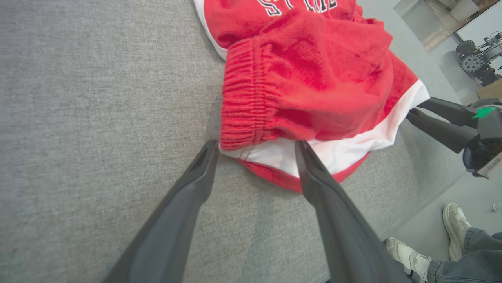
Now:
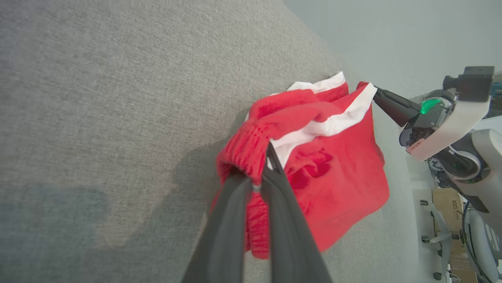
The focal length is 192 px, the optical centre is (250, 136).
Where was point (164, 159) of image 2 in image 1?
[107, 13]
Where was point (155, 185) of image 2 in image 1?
[103, 31]
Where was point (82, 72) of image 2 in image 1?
out of view
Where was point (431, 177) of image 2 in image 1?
[471, 81]
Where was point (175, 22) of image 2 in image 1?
out of view
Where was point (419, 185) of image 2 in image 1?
[461, 94]
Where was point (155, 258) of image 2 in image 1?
[121, 89]
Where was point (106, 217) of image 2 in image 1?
[59, 54]
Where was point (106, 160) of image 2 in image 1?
[49, 15]
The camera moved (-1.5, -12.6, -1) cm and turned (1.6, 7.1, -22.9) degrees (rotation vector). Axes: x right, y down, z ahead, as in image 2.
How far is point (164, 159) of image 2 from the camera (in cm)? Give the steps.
Match in image 1: (107, 13)
Lens distortion: too large to triangulate
Estimated depth: about 12.3 cm
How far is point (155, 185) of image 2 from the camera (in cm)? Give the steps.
Match in image 1: (103, 31)
Lens distortion: too large to triangulate
Estimated depth: about 11.7 cm
